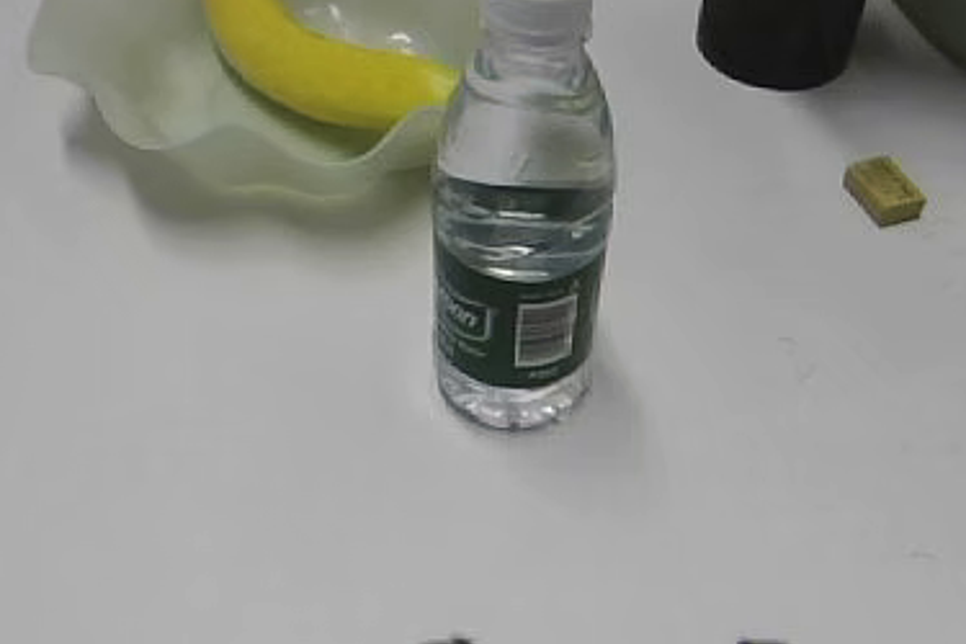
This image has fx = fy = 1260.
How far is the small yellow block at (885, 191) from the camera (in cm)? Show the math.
Actual size ~ 3.5 cm
Opposite edges: (859, 162), (911, 219)
Size in pixels = sqrt((911 - 859)**2 + (219 - 162)**2) = 77 px
Distance = focal length * actual size / size in pixels = 1260 * 3.5 / 77 = 57.3 cm
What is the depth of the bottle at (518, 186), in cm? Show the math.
Actual size ~ 5.5 cm
Opposite edges: (434, 186), (611, 186)
Size in pixels = 611 - 434 = 177 px
Distance = focal length * actual size / size in pixels = 1260 * 5.5 / 177 = 39.2 cm
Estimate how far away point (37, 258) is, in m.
0.498
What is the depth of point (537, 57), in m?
0.357
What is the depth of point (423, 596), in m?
0.410
